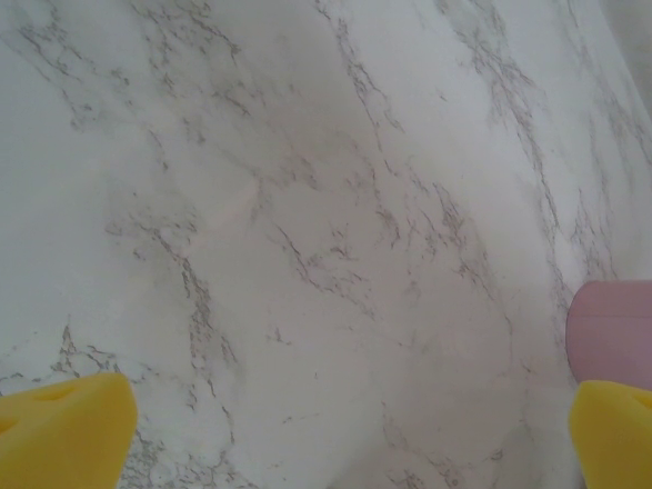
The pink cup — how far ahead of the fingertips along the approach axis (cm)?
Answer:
20
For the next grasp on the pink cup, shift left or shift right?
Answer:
right
